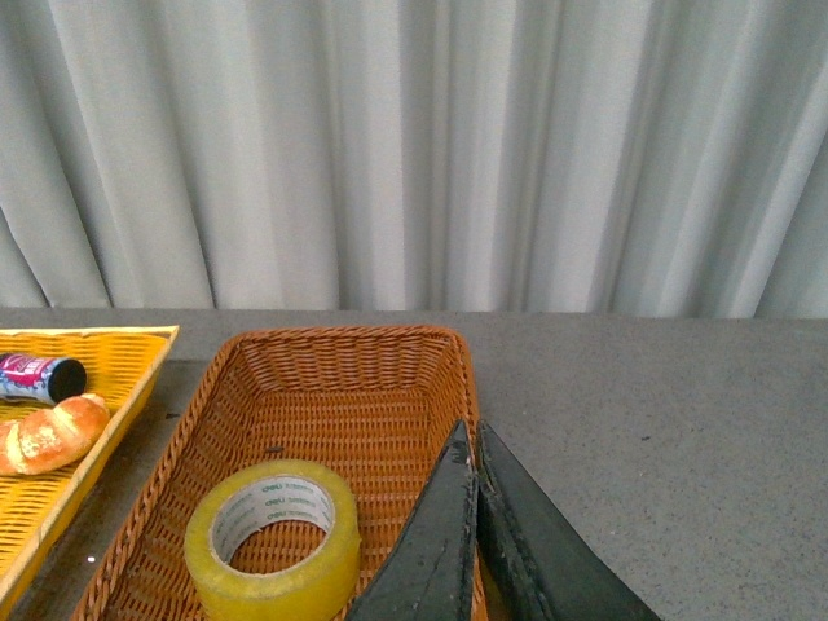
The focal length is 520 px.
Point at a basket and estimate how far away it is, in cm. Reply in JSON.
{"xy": [366, 401], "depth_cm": 52.7}
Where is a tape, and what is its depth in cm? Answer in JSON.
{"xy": [272, 492], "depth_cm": 38.0}
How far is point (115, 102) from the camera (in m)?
0.548
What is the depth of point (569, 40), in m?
0.575
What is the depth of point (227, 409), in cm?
47.7
